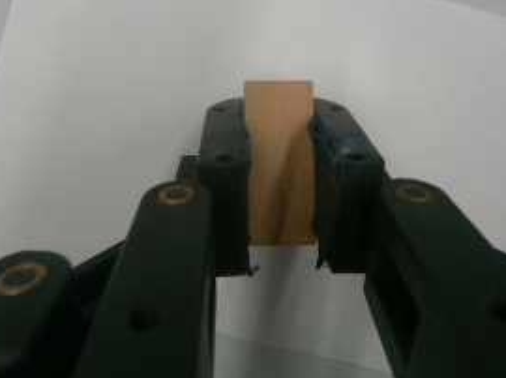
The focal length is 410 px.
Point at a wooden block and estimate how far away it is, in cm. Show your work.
Pixel: (278, 100)
Opposite edges: (277, 80), (281, 243)
Apparent span = √((281 - 277)² + (243 - 80)²) = 163 px
Physical span ≈ 3.9 cm
Depth = focal length × physical span / apparent span = 410 × 3.9 / 163 = 9.8 cm
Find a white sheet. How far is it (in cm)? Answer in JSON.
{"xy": [154, 19], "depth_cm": 11.0}
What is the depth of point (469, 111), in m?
0.11
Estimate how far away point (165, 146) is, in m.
0.11
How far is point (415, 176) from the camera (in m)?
0.11
